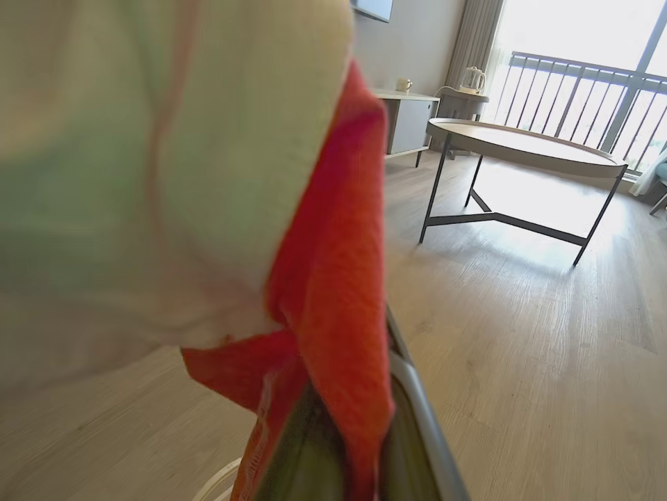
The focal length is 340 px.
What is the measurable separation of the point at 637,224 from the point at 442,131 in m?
1.749

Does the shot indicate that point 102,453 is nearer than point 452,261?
Yes

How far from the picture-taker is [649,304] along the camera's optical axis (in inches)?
47.63

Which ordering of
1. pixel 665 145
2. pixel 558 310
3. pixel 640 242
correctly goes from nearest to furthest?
pixel 558 310 → pixel 640 242 → pixel 665 145

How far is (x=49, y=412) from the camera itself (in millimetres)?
653

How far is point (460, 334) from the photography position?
95.8 cm

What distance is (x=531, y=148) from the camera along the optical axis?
114.1cm

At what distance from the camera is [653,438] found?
0.702m

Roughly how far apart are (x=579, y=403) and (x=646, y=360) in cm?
36.3

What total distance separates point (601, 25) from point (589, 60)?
0.914 feet

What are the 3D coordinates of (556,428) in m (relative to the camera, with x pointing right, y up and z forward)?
(0.486, -0.389, 0.710)

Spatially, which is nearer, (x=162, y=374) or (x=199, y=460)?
(x=199, y=460)

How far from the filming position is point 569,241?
4.623 ft

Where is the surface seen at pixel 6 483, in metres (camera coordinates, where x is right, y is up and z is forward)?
(-0.503, -0.359, 0.533)

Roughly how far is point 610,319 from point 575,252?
55.6 centimetres

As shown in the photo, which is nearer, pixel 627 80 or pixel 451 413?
pixel 451 413

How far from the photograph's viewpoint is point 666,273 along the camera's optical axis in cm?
145.9

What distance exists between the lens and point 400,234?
1.499 meters

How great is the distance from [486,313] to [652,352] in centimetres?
51.6

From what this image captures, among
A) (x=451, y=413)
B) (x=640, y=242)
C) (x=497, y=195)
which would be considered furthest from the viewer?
(x=497, y=195)

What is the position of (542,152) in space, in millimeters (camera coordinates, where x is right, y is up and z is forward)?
(692, 323, 1088)

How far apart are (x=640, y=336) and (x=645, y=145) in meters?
2.766

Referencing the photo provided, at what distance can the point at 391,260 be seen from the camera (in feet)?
4.213
